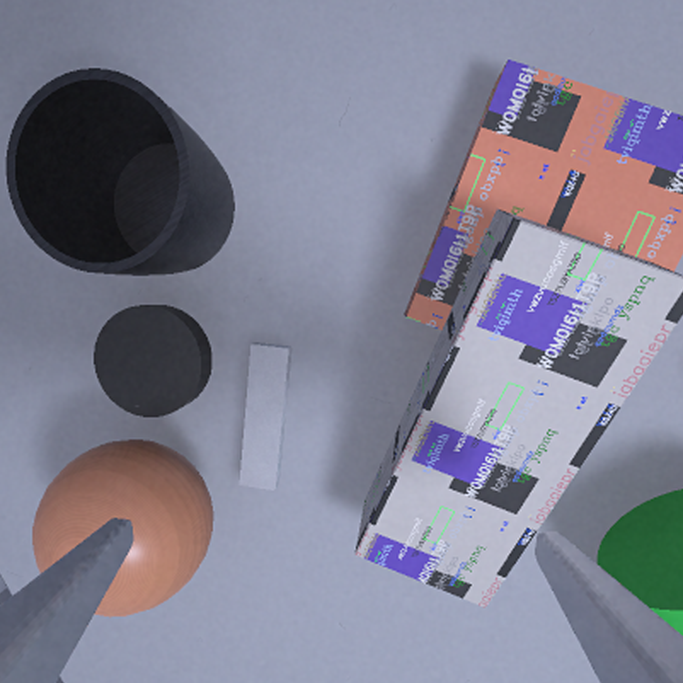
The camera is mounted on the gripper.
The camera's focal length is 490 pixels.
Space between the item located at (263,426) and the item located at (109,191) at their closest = 1.5 in
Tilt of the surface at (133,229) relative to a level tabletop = 0°
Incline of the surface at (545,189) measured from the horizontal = 0°
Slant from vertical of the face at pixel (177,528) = 28°
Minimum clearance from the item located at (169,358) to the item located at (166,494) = 0.4 in
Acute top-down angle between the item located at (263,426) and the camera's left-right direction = 84°
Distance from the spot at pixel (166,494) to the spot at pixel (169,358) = 2.3 in
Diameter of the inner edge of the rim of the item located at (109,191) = 2.2 in
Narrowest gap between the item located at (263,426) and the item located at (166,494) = 0.5 in
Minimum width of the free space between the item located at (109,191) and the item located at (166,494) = 2.5 in
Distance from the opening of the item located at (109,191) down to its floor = 2.2 in
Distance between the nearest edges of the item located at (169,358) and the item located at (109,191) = 0.5 in
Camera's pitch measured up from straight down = 7°
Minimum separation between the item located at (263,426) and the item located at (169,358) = 0.7 in
